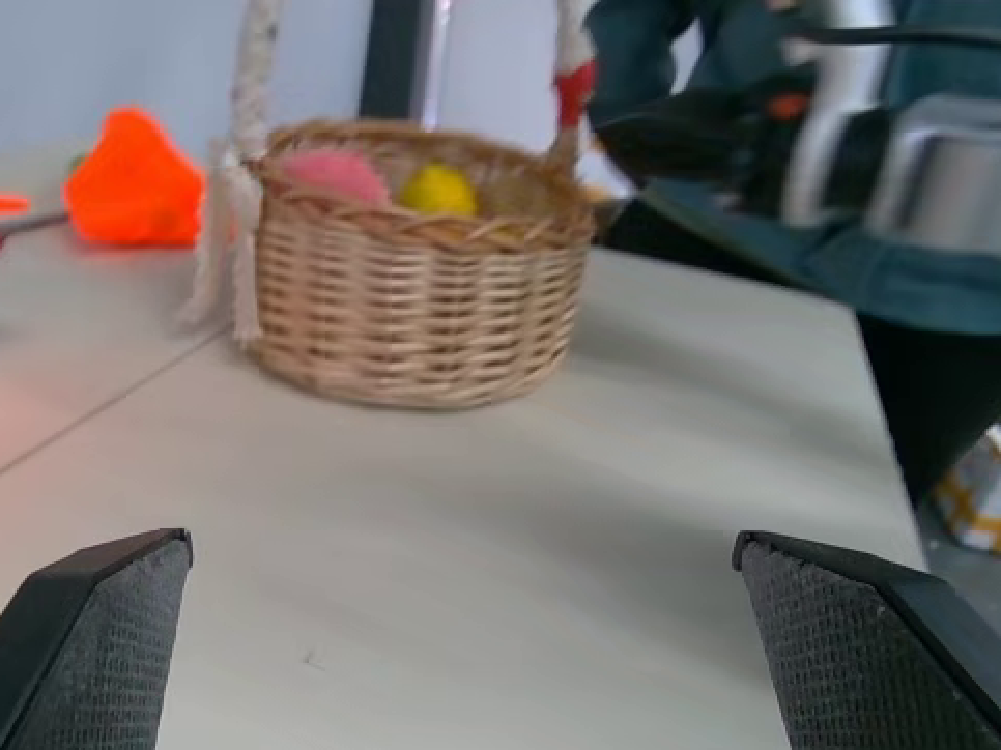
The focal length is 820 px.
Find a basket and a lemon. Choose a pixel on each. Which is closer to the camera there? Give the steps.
Basket: pixel (376, 305), depth ≈ 39.4 cm
Lemon: pixel (440, 187), depth ≈ 51.3 cm
Comparison: 39.4 < 51.3
Answer: basket
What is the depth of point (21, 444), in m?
0.363
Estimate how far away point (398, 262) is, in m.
0.382
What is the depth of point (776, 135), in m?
0.353
